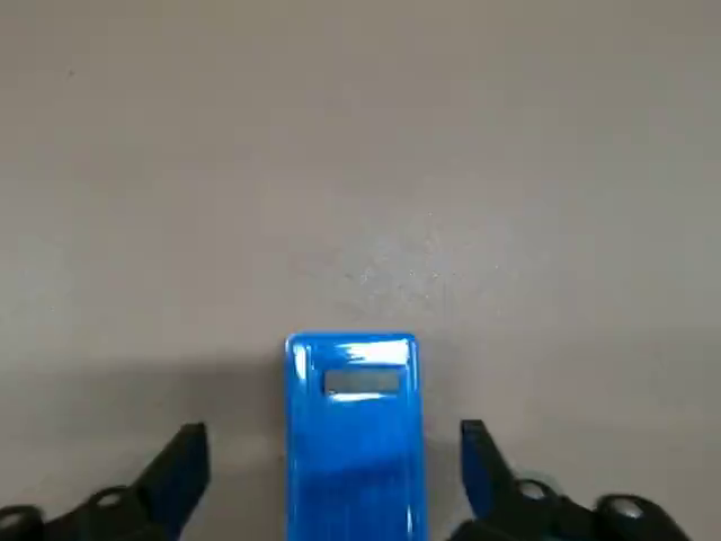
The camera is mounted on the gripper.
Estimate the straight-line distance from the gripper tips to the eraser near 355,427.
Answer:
0.9 centimeters.
